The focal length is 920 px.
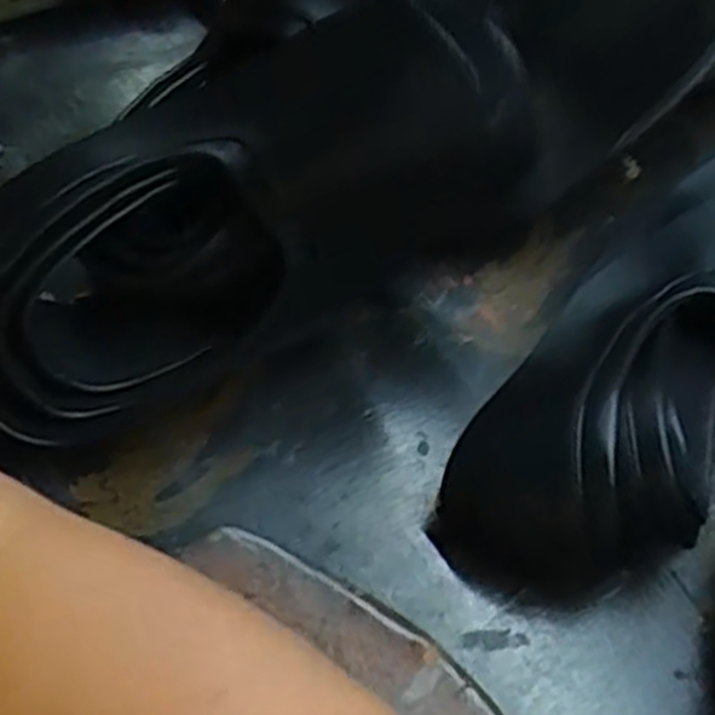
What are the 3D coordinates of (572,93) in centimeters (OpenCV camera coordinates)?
(10.3, -12.6, 43.0)

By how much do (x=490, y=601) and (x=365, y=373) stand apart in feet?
0.375

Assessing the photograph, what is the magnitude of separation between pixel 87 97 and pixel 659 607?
1.312 ft

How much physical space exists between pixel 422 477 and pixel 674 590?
0.111 meters

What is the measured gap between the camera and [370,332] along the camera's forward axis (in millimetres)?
453

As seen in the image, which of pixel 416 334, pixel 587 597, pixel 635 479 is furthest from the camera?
pixel 416 334

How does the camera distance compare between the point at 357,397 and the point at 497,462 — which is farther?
the point at 357,397

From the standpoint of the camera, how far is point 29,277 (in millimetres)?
355

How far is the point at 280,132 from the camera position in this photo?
0.375 m

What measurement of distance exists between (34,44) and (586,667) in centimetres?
45.1

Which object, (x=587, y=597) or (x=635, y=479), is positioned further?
(x=587, y=597)

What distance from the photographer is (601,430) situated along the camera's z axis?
35.5 cm

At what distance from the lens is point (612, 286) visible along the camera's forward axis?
0.443 meters

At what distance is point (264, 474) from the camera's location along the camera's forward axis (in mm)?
405

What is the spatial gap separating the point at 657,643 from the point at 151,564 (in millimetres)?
218

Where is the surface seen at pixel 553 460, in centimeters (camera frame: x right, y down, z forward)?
(7.4, 3.8, 36.1)

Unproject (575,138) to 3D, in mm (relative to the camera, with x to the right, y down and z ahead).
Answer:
(107, -108, 446)

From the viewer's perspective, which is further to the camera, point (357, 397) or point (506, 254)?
point (506, 254)

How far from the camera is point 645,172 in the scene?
1.748 ft

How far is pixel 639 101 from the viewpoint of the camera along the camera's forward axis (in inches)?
17.28

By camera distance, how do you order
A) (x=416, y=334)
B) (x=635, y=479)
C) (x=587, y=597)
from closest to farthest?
(x=635, y=479)
(x=587, y=597)
(x=416, y=334)

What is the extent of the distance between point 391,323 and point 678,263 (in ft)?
0.450

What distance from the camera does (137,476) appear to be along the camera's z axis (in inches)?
15.51
